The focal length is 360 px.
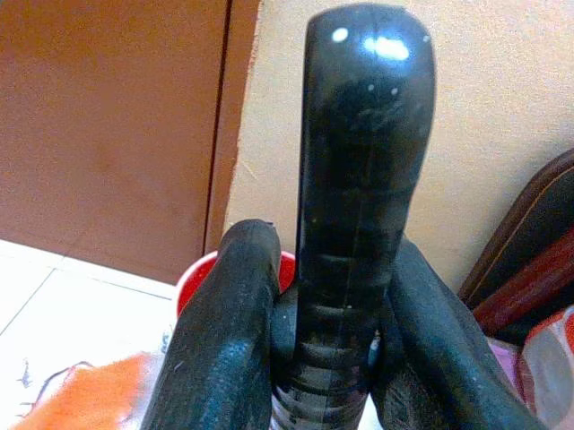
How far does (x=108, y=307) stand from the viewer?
2.728 feet

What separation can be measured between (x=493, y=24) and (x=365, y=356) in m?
0.455

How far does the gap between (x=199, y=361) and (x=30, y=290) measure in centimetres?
97.4

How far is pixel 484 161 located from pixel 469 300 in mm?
282

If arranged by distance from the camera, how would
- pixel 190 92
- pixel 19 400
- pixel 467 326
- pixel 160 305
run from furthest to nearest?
pixel 160 305
pixel 19 400
pixel 190 92
pixel 467 326

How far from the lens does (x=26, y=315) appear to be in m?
0.781

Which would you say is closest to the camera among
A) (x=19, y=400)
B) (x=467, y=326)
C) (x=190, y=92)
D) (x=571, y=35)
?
(x=467, y=326)

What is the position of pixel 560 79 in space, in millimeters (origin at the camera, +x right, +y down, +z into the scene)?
(323, -154, 427)

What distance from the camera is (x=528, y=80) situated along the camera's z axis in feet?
1.422

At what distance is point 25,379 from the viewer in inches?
26.72

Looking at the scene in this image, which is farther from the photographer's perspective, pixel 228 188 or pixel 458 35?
pixel 228 188

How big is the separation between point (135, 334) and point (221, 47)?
639 mm

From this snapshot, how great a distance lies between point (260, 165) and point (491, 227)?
394 mm

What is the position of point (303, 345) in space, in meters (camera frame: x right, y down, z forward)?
(0.003, 0.025, 0.067)

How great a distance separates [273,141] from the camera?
549 mm

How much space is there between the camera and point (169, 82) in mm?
508

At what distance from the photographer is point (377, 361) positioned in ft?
0.230

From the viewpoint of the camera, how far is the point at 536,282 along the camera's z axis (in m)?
0.530

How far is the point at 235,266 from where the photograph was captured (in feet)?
0.228

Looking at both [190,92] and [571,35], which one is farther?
[190,92]

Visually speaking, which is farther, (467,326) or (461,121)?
(461,121)

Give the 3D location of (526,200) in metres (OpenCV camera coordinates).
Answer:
(0.348, -0.013, 0.523)

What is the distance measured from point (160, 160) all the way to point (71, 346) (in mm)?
457
